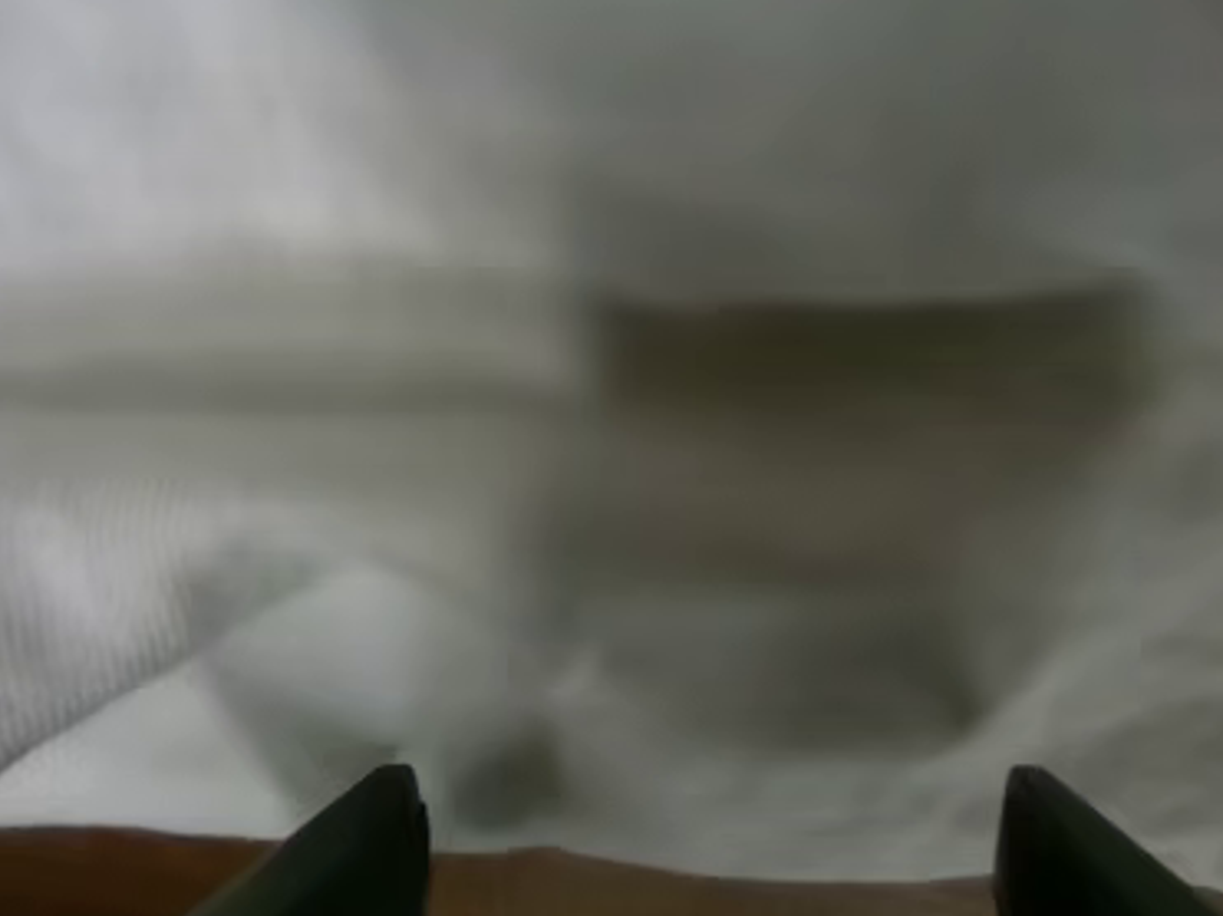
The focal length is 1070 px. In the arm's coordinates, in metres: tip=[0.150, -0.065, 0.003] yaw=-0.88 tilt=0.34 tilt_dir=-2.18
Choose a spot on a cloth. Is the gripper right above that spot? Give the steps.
Cloth: pixel (825, 324)
Going straight down, the gripper lands at: (697, 673)
Offset right in the picture ≈ 0.009 m
Offset up in the picture ≈ 0.043 m
Picture right, in the arm's axes = (cos(yaw), sin(yaw)) = (cos(-0.88), sin(-0.88)) = (0.637, -0.771)
Picture up, in the arm's axes = (-sin(yaw), cos(yaw)) = (0.771, 0.637)
Move = offset right × picture right + offset up × picture up = 0.009 × (0.637, -0.771) + 0.043 × (0.771, 0.637) = (0.039, 0.020) m
Target = tip + move = (0.150, -0.065) + (0.039, 0.020) = (0.189, -0.045) m
Length of the move = √(0.039² + 0.020²) = 0.044 m
Lined up (within 0.02 m)? 0.044 ≥ 0.02, so no
